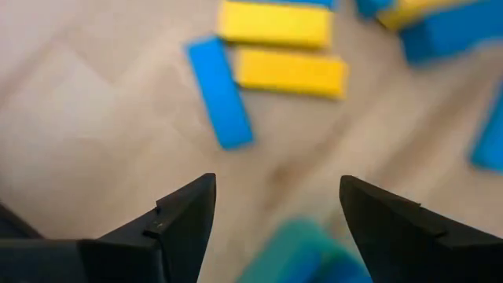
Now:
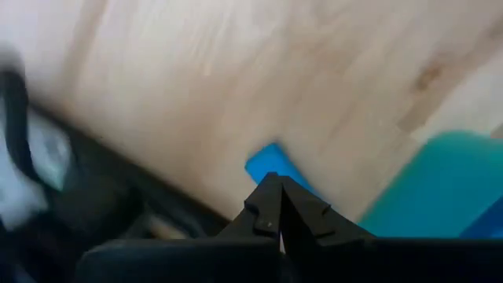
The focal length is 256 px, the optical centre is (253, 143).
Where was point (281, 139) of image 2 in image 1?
hidden
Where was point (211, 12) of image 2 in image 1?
[116, 101]
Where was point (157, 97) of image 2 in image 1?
[51, 160]
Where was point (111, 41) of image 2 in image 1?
[19, 105]
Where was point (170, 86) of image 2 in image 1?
[67, 152]
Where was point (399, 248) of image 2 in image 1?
on the gripper
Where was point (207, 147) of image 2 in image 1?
[91, 211]
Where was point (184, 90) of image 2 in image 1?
[79, 157]
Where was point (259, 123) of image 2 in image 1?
[143, 194]
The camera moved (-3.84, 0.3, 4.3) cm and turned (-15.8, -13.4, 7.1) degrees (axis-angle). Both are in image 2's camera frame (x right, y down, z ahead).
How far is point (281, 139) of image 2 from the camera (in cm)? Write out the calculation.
Match in image 1: hidden, so can't triangulate
Depth ≈ 17.2 cm
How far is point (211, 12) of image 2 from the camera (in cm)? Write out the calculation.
Match in image 1: (116, 101)
Lens distortion: small
Corrected for the turn = (116, 101) rotated by (15.8, 13.4, -7.1) degrees = (170, 45)
Disparity in x = 170 − 211 = -41 px
Pixels from centre = 170 − 253 = -83 px
Depth = (focal length × move right − pixels from centre × move ahead) ÷ disparity = (256 × (-3.84) − (-83) × 4.3) ÷ (-41) = (-983.04 − (-356.9)) ÷ (-41) = -626.14 ÷ (-41) = 15.3 cm
